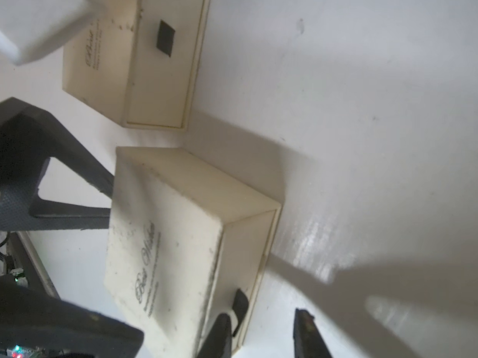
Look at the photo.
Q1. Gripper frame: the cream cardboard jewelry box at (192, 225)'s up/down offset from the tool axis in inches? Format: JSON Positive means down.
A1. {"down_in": -1.2}

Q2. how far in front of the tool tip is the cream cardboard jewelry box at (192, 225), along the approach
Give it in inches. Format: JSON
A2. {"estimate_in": 0.7}

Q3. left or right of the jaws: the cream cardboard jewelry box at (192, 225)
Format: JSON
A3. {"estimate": "left"}

